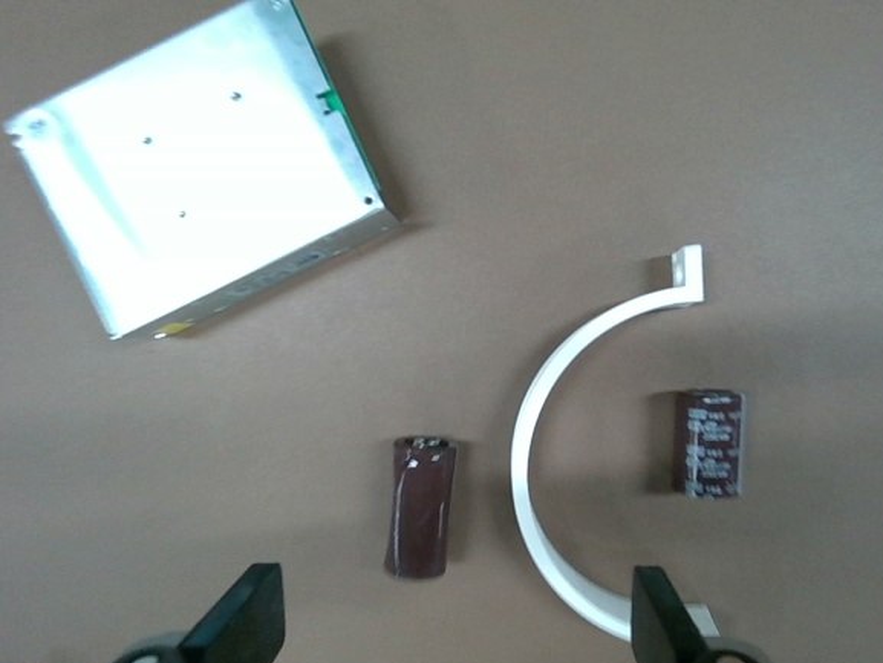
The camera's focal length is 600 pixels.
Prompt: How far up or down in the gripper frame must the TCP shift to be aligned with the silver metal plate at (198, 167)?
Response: 0.140 m up

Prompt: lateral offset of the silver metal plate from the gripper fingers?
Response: 0.113 m to the left

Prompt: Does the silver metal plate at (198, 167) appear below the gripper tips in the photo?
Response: no

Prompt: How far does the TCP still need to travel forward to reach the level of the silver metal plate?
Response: 0.093 m

